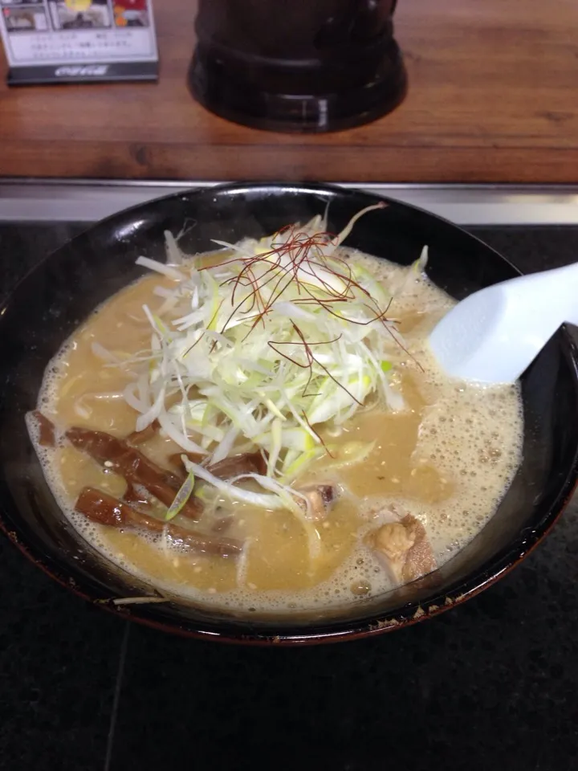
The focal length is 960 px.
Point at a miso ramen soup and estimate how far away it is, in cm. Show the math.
Pixel: (273, 426)
Opposite edges: (40, 409), (518, 446)
Size in pixels = sqrt((518 - 40)^2 + (446 - 409)^2) = 479 px
Actual size ≈ 17.1 cm
Distance from the camera = focal length * actual size / size in pixels = 960 * 17.1 / 479 = 34.3 cm
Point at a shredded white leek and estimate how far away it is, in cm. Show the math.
Pixel: (266, 354)
Opposite edges: (169, 508), (379, 207)
Size in pixels = sqrt((379 - 169)^2 + (508 - 207)^2) = 367 px
Actual size ≈ 13.3 cm
Distance from the camera = focal length * actual size / size in pixels = 960 * 13.3 / 367 = 34.8 cm
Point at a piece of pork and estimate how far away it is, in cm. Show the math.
Pixel: (404, 548)
Opposite edges: (386, 524), (422, 575)
Size in pixels = sqrt((422 - 386)^2 + (575 - 524)^2) = 62 px
Actual size ≈ 2.0 cm
Distance from the camera = focal length * actual size / size in pixels = 960 * 2.0 / 62 = 31.0 cm
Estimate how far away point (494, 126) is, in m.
0.463
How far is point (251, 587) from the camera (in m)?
0.309
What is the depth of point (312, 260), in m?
0.368
